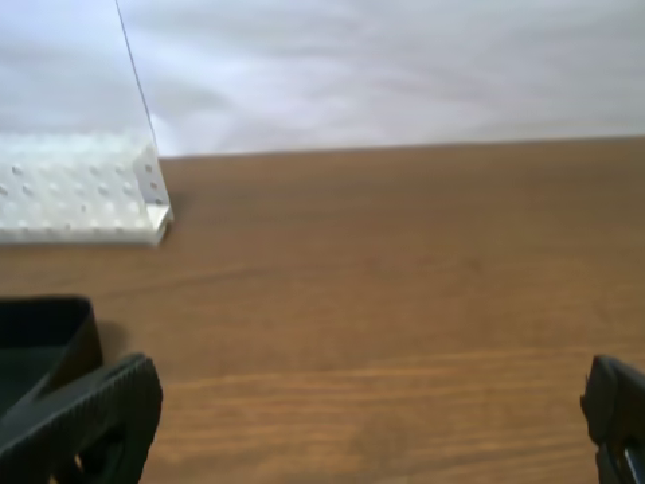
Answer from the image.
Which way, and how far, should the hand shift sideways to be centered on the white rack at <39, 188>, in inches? Roughly 12.8 inches left.
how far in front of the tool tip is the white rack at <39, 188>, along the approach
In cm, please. Something like 27.6 centimetres.
